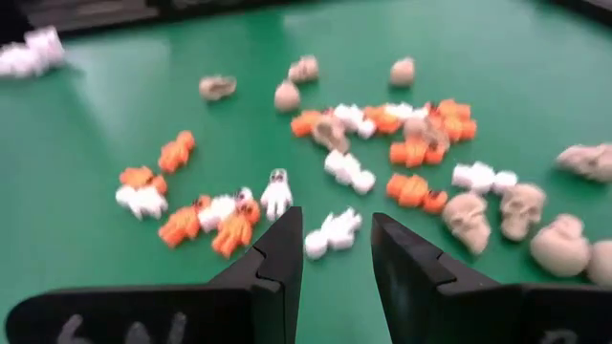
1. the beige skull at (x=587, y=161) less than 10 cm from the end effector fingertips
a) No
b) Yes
a
